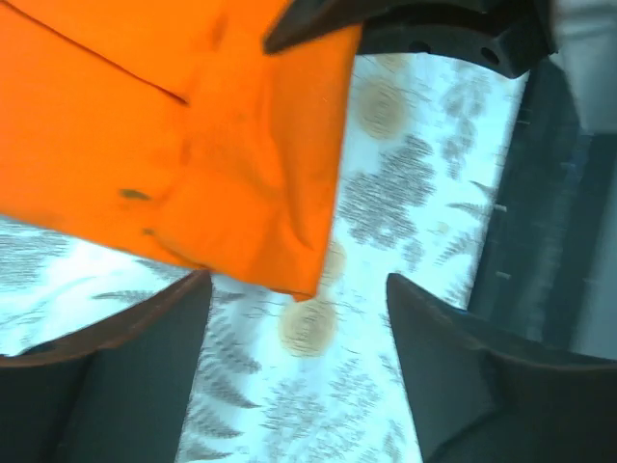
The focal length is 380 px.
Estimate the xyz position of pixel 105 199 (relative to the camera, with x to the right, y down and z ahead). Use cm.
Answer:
(-9.7, -1.8, 18.7)

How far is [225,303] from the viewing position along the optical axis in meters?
0.21

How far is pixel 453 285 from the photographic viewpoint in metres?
0.27

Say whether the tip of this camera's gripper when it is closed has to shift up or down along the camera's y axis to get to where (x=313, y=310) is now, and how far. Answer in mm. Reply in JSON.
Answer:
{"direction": "down", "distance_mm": 28}

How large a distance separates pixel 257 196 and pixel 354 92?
0.11 meters

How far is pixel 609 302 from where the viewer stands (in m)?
0.33

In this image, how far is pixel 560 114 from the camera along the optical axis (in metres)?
0.31

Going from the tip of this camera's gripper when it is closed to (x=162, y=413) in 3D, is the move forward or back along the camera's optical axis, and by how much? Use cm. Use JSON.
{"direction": "back", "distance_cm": 4.9}

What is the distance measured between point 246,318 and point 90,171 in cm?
11.3

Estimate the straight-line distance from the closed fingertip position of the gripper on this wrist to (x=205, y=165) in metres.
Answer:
0.08

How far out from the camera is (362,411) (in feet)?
0.81

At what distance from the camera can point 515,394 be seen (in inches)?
2.38

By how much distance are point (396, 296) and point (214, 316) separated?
11.6 cm

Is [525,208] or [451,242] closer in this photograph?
[451,242]

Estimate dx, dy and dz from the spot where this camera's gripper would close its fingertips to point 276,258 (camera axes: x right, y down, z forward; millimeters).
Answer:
(-10, -7, 31)

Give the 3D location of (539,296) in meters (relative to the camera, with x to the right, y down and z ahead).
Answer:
(0.191, 0.049, 0.300)

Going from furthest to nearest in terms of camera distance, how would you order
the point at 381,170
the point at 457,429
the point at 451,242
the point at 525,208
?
the point at 525,208, the point at 451,242, the point at 381,170, the point at 457,429

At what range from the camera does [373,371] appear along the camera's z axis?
24.9 cm

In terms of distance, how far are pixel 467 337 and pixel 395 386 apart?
0.19 meters

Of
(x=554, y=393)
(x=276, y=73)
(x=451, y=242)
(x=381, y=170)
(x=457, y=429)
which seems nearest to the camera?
(x=554, y=393)

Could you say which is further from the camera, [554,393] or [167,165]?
[167,165]

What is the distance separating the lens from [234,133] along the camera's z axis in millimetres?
180

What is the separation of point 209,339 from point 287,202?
9.4cm

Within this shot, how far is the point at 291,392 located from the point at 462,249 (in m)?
0.15

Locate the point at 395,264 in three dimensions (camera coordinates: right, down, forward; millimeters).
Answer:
(64, 20, 254)

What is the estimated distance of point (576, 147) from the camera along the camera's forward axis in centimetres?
31.3

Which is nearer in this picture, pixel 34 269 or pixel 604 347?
pixel 34 269
